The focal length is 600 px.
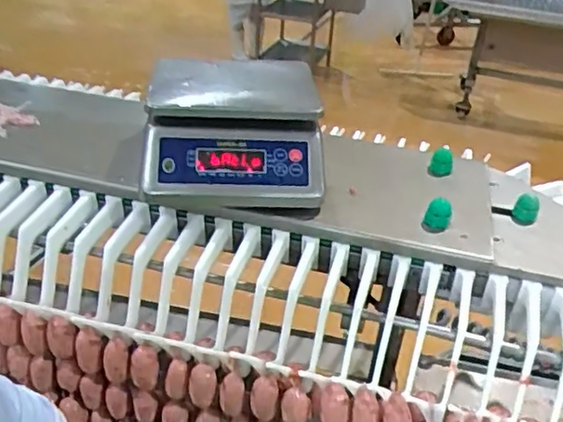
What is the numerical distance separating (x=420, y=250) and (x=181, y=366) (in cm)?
31.8

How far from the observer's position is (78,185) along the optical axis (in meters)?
0.80

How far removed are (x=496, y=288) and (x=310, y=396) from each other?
255 millimetres

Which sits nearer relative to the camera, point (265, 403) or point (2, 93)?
point (265, 403)

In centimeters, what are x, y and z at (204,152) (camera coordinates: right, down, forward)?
(-9.4, -7.1, 72.6)

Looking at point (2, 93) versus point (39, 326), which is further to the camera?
point (2, 93)

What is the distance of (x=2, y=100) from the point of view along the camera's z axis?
990 millimetres

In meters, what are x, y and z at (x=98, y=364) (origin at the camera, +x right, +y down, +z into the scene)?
(-0.225, 0.189, 0.733)

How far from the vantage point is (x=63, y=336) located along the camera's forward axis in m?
0.73

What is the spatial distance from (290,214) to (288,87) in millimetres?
207

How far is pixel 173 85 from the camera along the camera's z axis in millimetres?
789

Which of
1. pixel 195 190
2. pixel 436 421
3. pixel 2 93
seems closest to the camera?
pixel 436 421

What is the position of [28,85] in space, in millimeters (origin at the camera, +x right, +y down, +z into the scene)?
(-452, -223, 1064)

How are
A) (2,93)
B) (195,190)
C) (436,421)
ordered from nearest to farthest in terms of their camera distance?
(436,421)
(195,190)
(2,93)

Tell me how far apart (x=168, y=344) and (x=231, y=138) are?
0.27 m

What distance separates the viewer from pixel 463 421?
2.097ft

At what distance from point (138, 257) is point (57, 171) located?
183mm

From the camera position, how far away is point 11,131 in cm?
88.3

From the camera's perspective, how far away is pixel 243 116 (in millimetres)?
747

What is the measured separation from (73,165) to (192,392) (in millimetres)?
335

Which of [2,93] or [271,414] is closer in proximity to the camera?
[271,414]

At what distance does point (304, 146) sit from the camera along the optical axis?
747 millimetres

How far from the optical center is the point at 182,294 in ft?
4.14
